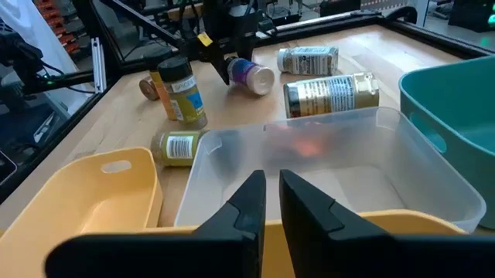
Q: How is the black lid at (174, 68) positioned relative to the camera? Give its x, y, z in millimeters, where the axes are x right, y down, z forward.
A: (-102, -102, 359)
